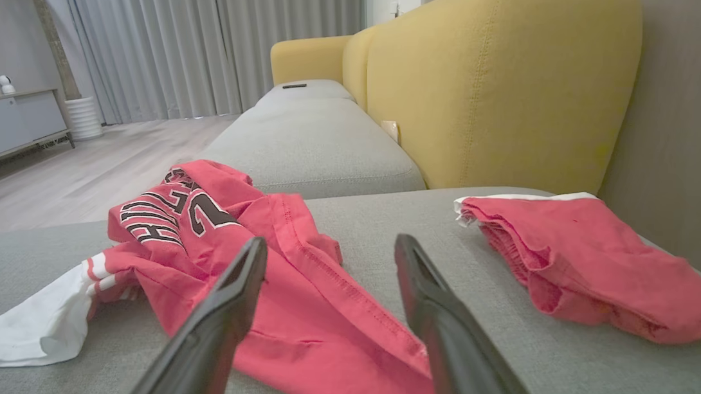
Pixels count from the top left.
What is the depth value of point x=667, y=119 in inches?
20.9
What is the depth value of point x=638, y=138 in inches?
22.8
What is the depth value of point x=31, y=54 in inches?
100.3
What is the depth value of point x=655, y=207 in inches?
22.1
